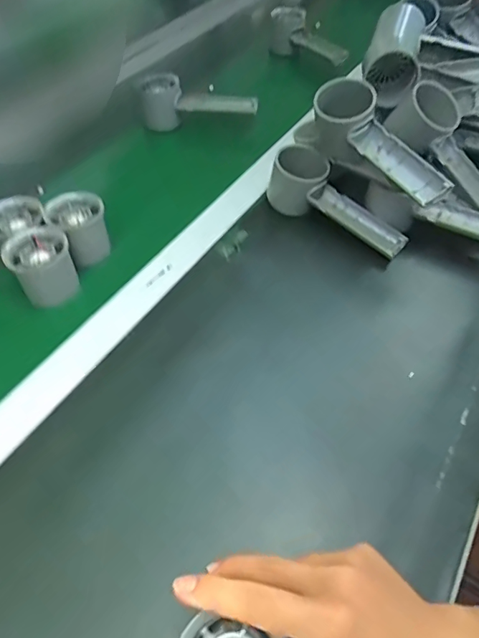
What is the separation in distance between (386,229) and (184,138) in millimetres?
328

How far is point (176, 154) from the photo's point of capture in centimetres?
66.7

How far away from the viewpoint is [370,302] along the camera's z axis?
19.56 inches

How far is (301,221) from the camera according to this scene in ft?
1.665

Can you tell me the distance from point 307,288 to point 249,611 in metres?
0.360

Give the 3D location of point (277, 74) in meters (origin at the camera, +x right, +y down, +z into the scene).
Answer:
(0.065, -0.416, 0.806)

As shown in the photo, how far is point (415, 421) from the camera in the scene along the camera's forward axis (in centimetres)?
57.3

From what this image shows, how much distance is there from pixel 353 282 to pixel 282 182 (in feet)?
0.420

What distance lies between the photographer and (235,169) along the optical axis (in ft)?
2.116

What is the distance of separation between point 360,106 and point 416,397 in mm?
323

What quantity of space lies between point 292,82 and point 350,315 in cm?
46.7

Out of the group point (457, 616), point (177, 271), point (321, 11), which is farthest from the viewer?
point (321, 11)

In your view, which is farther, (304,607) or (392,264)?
(392,264)

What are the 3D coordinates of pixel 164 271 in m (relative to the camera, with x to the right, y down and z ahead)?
(-0.074, -0.047, 0.469)

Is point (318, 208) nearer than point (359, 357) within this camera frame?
Yes

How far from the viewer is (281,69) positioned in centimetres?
79.9

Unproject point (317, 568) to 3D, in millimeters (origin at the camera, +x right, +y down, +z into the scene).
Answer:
(41, 132, 250)

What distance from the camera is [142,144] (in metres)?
0.674

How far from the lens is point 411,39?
534 millimetres

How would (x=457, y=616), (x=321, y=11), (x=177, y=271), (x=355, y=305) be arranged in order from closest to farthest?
(x=457, y=616), (x=177, y=271), (x=355, y=305), (x=321, y=11)

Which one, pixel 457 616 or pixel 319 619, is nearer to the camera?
pixel 319 619

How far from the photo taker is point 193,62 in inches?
33.78

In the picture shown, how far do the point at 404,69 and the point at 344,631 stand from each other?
20.71 inches
